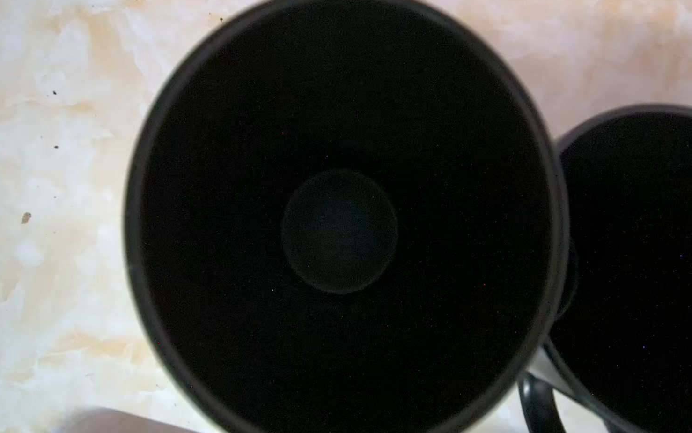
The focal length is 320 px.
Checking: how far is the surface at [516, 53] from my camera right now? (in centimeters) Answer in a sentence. The depth of the surface at [516, 53] is 18.7 cm.
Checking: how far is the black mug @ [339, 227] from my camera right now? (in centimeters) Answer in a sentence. The black mug @ [339, 227] appears at a camera distance of 15.9 cm.
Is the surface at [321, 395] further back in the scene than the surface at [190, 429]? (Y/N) N.
